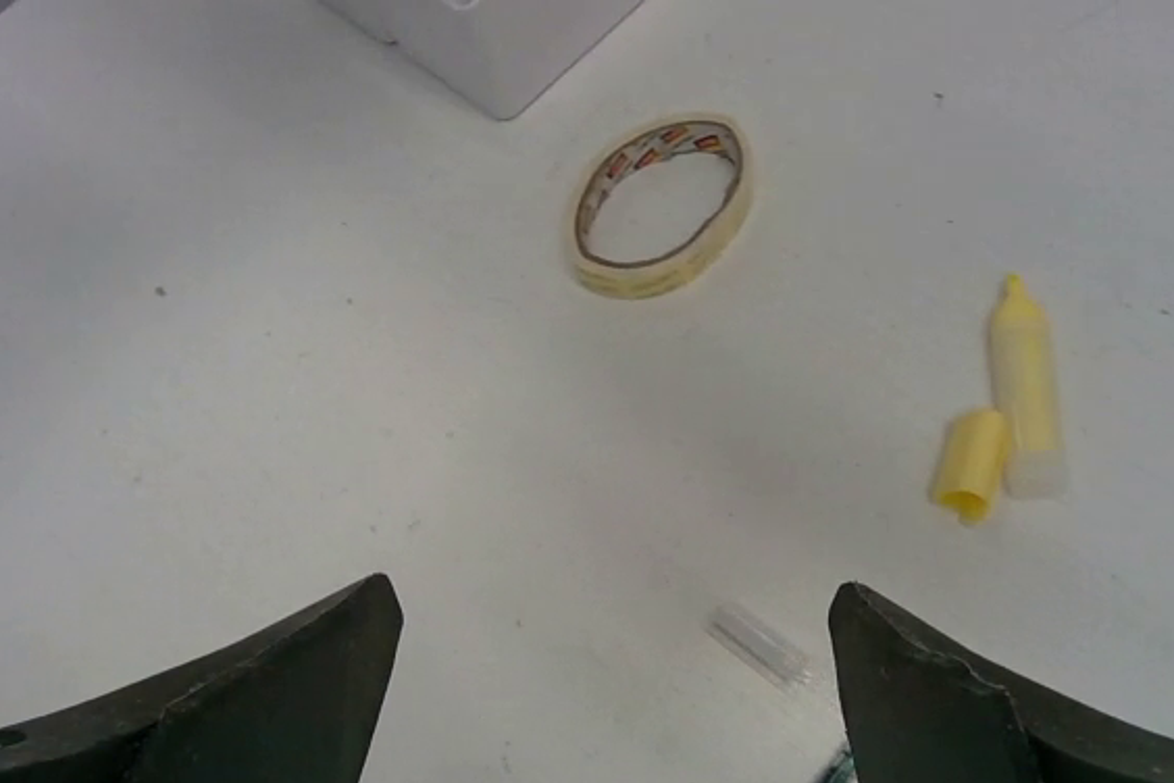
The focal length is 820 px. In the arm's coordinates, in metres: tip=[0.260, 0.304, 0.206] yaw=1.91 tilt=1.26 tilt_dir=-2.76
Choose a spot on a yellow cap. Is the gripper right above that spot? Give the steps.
Yellow cap: at (975, 448)
Spot straight below the gripper: (688, 723)
Error right in the image ≈ 0.118 m
Error up in the image ≈ 0.104 m
Image right, in the arm's axes = (cos(yaw), sin(yaw)) = (cos(1.91), sin(1.91)) = (-0.333, 0.943)
Image up, in the arm's axes = (-sin(yaw), cos(yaw)) = (-0.943, -0.333)
Move = error right × image right + error up × image up = 0.118 × (-0.333, 0.943) + 0.104 × (-0.943, -0.333) = (-0.137, 0.077) m
New position = tip + move = (0.260, 0.304) + (-0.137, 0.077) = (0.123, 0.381) m
Distance to move = √((-0.137)² + 0.077²) = 0.157 m
Lined up (within 0.02 m)? 0.157 ≥ 0.02, so no
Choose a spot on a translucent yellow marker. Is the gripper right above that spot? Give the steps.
Translucent yellow marker: at (1016, 332)
Spot straight below the gripper: (688, 723)
Error right in the image ≈ 0.144 m
Error up in the image ≈ 0.160 m
Image right, in the arm's axes = (cos(yaw), sin(yaw)) = (cos(1.91), sin(1.91)) = (-0.333, 0.943)
Image up, in the arm's axes = (-sin(yaw), cos(yaw)) = (-0.943, -0.333)
Move = error right × image right + error up × image up = 0.144 × (-0.333, 0.943) + 0.160 × (-0.943, -0.333) = (-0.199, 0.083) m
New position = tip + move = (0.260, 0.304) + (-0.199, 0.083) = (0.061, 0.387) m
Distance to move = √((-0.199)² + 0.083²) = 0.216 m
Lined up (within 0.02 m)? 0.216 ≥ 0.02, so no
